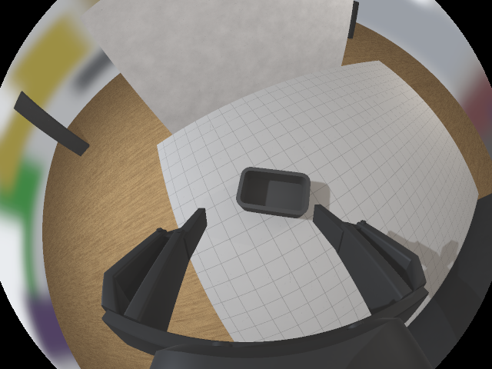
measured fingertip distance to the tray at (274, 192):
0.173 meters
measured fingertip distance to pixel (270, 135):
0.261 meters
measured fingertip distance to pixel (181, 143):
0.341 meters
